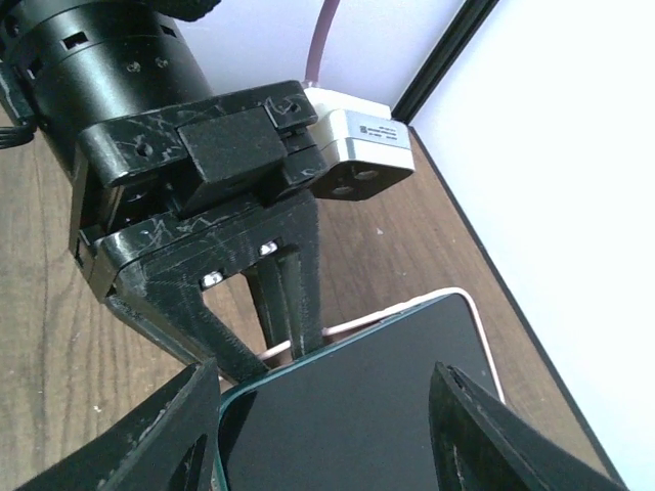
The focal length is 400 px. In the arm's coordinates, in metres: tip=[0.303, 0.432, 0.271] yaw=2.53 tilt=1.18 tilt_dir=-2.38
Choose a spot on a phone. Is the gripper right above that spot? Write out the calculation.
Phone: at (335, 419)
Where the gripper would land: (288, 421)
Error right in the picture: about 0.019 m
Error up in the picture: about 0.005 m
Picture right, in the arm's axes = (cos(yaw), sin(yaw)) = (cos(2.53), sin(2.53)) = (-0.819, 0.574)
Picture up, in the arm's axes = (-sin(yaw), cos(yaw)) = (-0.574, -0.819)
Move = error right * picture right + error up * picture up = 0.019 * (-0.819, 0.574) + 0.005 * (-0.574, -0.819) = (-0.018, 0.007) m
Goal = tip + move = (0.303, 0.432) + (-0.018, 0.007) = (0.285, 0.439) m
Length of the move = sqrt((-0.018)^2 + 0.007^2) = 0.019 m
Lined up (within 0.02 m)? 0.019 < 0.02, so yes
